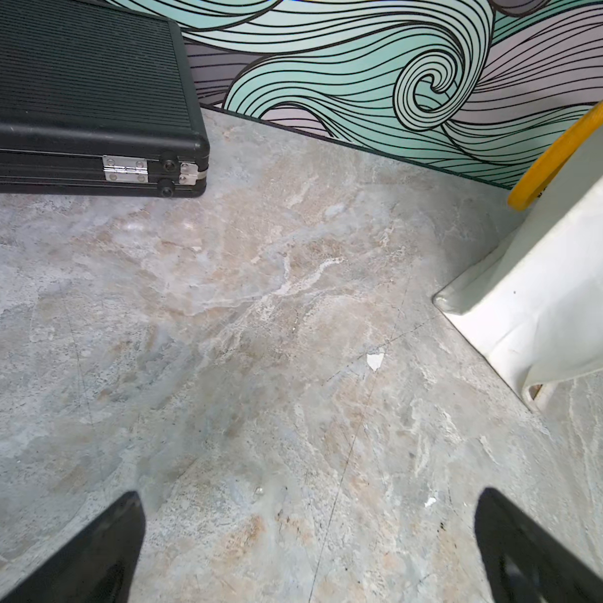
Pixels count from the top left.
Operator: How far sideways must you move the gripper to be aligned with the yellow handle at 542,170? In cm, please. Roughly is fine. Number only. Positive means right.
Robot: 21
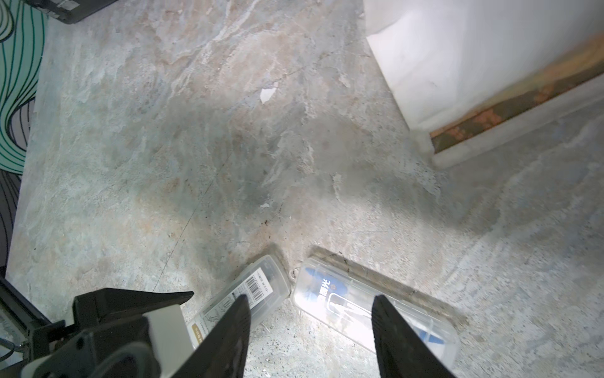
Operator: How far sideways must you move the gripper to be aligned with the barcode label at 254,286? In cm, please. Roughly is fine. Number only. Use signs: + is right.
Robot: -5
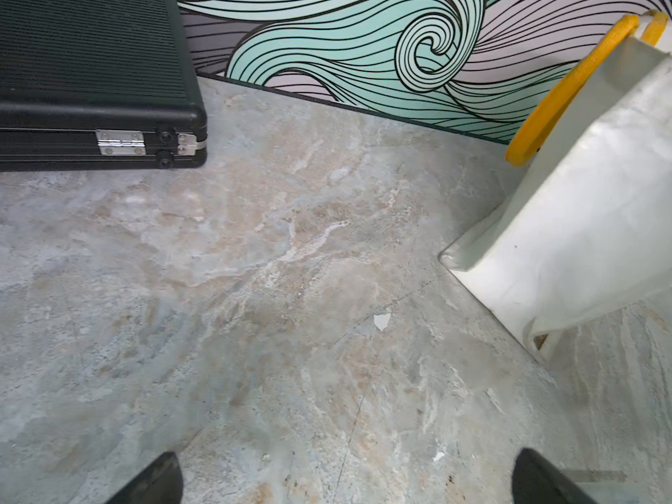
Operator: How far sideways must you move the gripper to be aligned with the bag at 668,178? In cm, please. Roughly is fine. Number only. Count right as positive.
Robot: 23
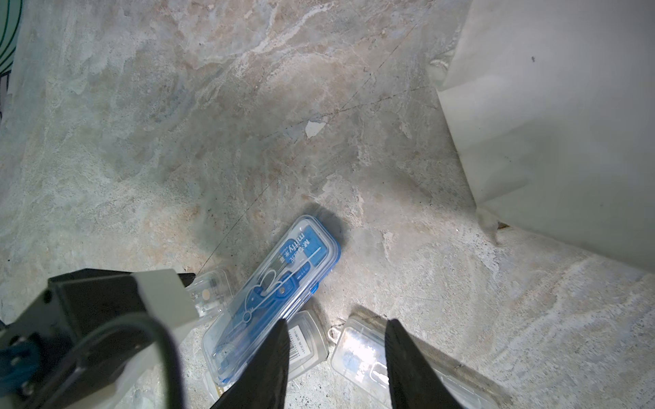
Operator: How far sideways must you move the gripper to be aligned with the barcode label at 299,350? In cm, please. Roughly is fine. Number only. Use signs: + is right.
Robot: -3
